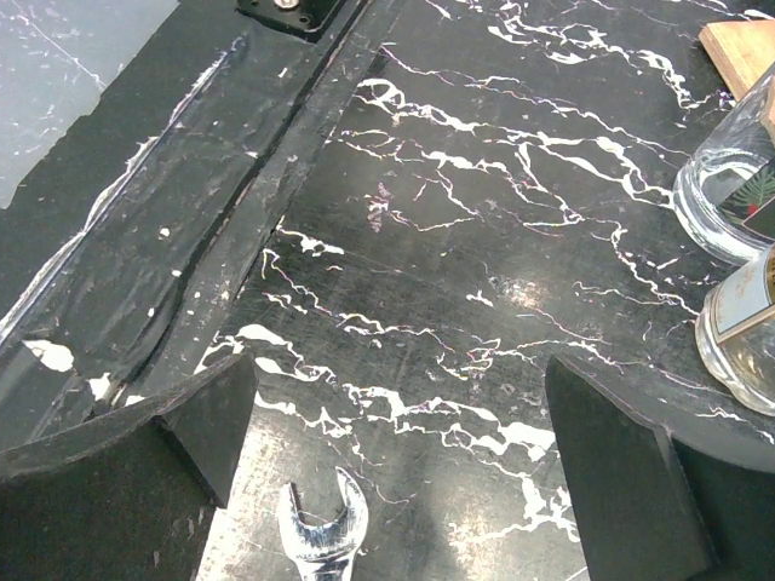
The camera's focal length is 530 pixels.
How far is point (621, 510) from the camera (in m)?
0.10
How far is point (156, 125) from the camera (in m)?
0.35
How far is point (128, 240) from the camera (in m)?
0.32
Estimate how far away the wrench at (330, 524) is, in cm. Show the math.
True span ≈ 4.3 cm
Endpoints: (279, 524), (368, 524)
Apparent span = 368 - 279 = 89 px
Distance = focal length * true span / apparent span = 530 * 4.3 / 89 = 25.6 cm
